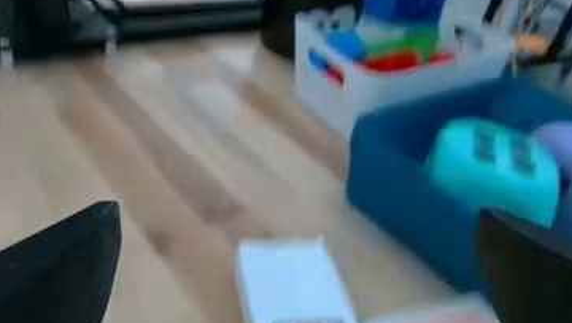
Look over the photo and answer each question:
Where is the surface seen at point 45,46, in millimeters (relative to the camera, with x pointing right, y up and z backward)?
(-243, 115, -501)

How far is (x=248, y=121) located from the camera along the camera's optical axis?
1.618 feet

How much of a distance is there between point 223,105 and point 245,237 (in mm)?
185

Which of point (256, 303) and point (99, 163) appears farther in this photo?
point (99, 163)

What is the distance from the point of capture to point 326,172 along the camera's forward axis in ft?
1.48

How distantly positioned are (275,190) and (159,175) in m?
0.09

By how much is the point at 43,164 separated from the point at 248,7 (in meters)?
0.42

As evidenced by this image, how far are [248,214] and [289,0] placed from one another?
1.013ft

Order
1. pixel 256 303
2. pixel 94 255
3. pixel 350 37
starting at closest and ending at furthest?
pixel 94 255
pixel 256 303
pixel 350 37

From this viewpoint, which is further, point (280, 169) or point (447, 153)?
point (280, 169)

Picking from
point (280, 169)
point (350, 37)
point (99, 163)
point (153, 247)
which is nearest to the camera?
point (153, 247)

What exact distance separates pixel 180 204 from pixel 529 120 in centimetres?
36.7

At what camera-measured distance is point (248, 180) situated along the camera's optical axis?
417 millimetres

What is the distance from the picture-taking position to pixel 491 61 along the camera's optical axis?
50.9 centimetres

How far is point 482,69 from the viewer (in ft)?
1.65

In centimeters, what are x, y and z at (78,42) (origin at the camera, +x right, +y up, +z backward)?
(-21.6, 12.4, -51.9)

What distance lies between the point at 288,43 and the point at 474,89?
0.22m

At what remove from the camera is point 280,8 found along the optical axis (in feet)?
1.99

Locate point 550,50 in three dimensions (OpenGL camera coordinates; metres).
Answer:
(1.670, 0.707, -3.341)

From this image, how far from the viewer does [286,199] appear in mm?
409

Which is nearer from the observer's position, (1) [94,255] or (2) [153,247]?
(1) [94,255]

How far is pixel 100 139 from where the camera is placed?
0.42 metres

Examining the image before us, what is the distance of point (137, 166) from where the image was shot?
40.1cm
